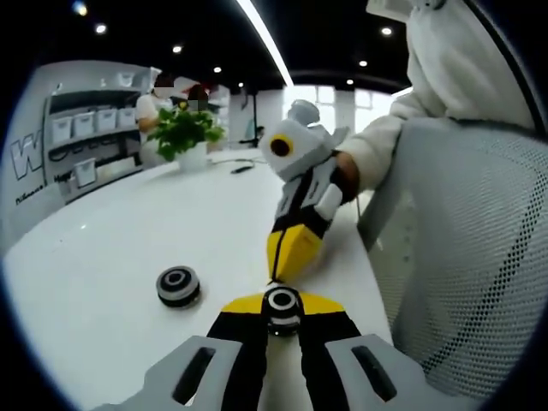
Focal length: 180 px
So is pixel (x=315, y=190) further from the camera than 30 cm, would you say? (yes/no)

no

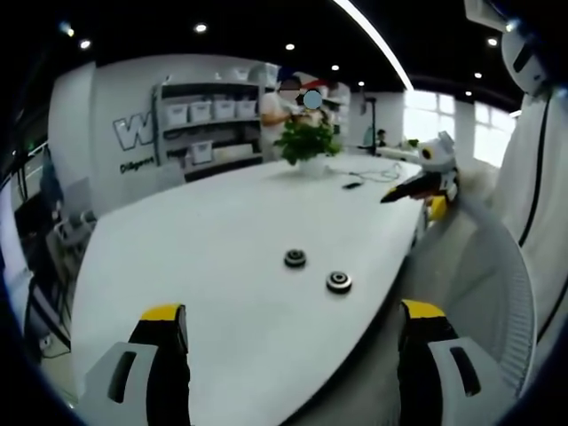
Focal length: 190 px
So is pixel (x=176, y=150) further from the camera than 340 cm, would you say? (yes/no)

no

